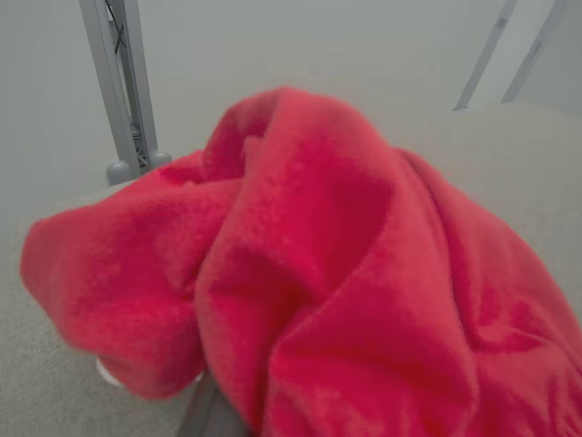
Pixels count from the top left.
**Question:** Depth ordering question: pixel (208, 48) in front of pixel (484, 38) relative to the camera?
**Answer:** Yes

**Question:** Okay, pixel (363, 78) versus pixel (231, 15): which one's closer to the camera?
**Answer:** Pixel (231, 15)

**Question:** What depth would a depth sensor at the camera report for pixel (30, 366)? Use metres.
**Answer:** 0.130 meters

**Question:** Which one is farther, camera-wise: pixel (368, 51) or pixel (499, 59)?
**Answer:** Pixel (499, 59)

